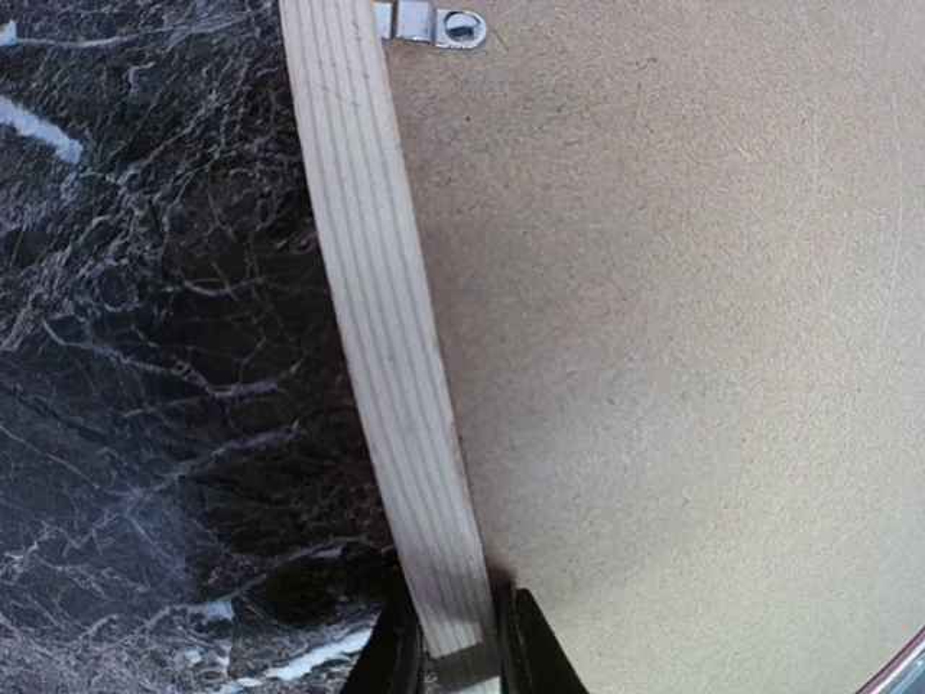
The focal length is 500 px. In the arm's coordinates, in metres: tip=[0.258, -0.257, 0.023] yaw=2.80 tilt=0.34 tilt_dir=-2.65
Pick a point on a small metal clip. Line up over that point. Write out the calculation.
Small metal clip: at (409, 20)
Going straight down, the gripper lands at: (456, 599)
Gap right in the picture ≈ -0.006 m
Gap up in the picture ≈ 0.115 m
Picture right, in the arm's axes = (cos(yaw), sin(yaw)) = (cos(2.80), sin(2.80)) = (-0.942, 0.335)
Picture up, in the arm's axes = (-sin(yaw), cos(yaw)) = (-0.335, -0.942)
Move = gap right × picture right + gap up × picture up = -0.006 × (-0.942, 0.335) + 0.115 × (-0.335, -0.942) = (-0.033, -0.110) m
Target = tip + move = (0.258, -0.257) + (-0.033, -0.110) = (0.225, -0.367) m
Distance to move = √((-0.033)² + (-0.110)²) = 0.115 m
Lined up to begin with (within 0.02 m)? 0.115 ≥ 0.02, so no
